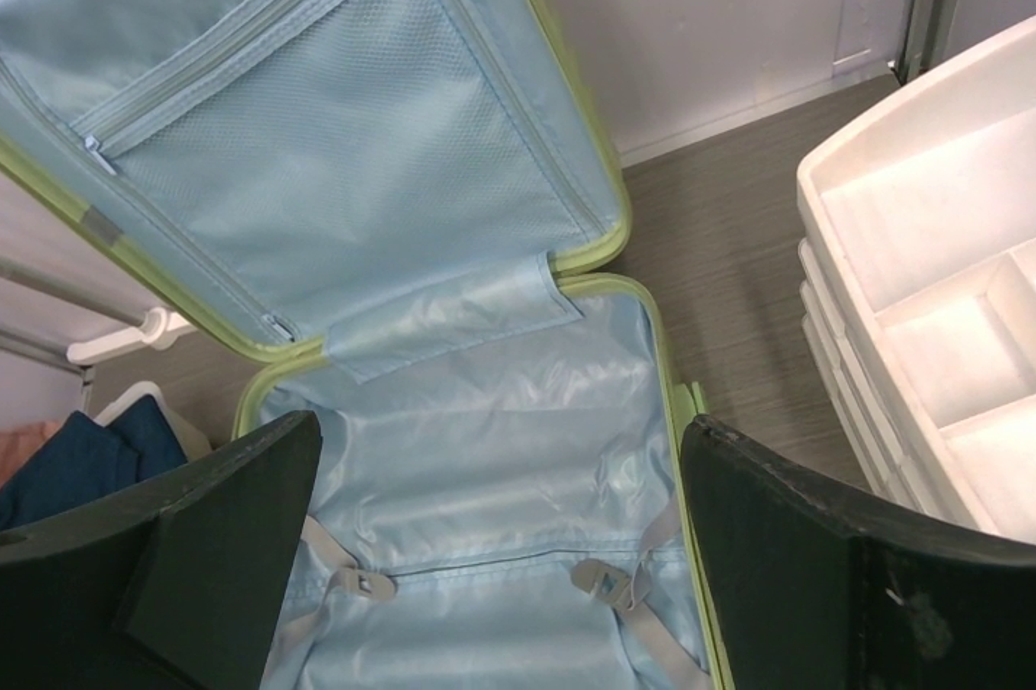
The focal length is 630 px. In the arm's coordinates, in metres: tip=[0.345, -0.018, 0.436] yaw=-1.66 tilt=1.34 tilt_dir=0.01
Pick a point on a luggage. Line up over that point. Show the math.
Luggage: pixel (328, 160)
Going straight down, the gripper lands at: (714, 581)
Gap right in the image ≈ -0.214 m
Gap up in the image ≈ 0.296 m
Image right, in the arm's axes = (cos(yaw), sin(yaw)) = (cos(-1.66), sin(-1.66)) = (-0.089, -0.996)
Image up, in the arm's axes = (-sin(yaw), cos(yaw)) = (0.996, -0.089)
Move = gap right · image right + gap up · image up = -0.214 · (-0.089, -0.996) + 0.296 · (0.996, -0.089) = (0.314, 0.187) m
Target = tip + move = (0.345, -0.018) + (0.314, 0.187) = (0.659, 0.169) m
Distance to move = √(0.314² + 0.187²) = 0.365 m
Lined up before moving (within 0.02 m)? 0.365 ≥ 0.02, so no
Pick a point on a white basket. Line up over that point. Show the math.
White basket: pixel (965, 190)
Going straight down, the gripper lands at: (714, 581)
Gap right in the image ≈ 0.178 m
Gap up in the image ≈ 0.167 m
Image right, in the arm's axes = (cos(yaw), sin(yaw)) = (cos(-1.66), sin(-1.66)) = (-0.089, -0.996)
Image up, in the arm's axes = (-sin(yaw), cos(yaw)) = (0.996, -0.089)
Move = gap right · image right + gap up · image up = 0.178 · (-0.089, -0.996) + 0.167 · (0.996, -0.089) = (0.150, -0.192) m
Target = tip + move = (0.345, -0.018) + (0.150, -0.192) = (0.495, -0.210) m
Distance to move = √(0.150² + (-0.192)²) = 0.244 m
Lined up before moving (within 0.02 m)? 0.244 ≥ 0.02, so no
